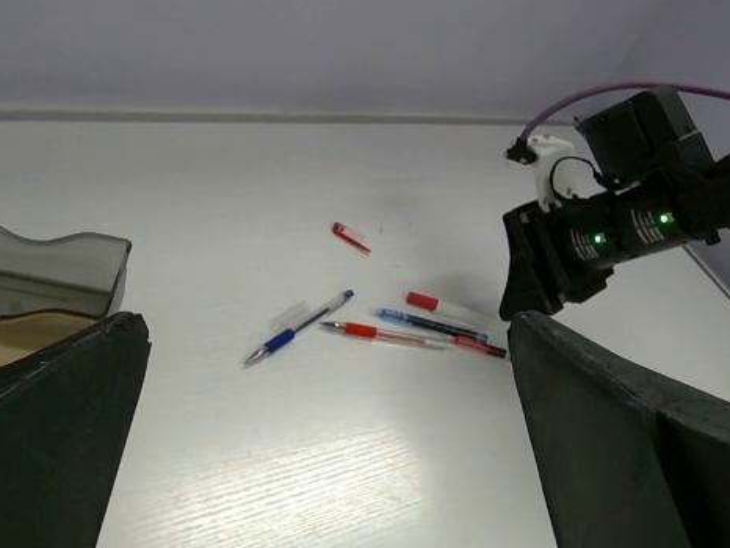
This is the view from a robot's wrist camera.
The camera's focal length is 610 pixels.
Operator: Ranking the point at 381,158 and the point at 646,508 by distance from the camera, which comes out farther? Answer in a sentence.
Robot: The more distant is the point at 381,158.
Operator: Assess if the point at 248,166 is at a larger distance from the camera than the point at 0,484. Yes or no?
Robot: Yes.
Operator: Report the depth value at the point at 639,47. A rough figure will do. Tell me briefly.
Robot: About 95 centimetres.
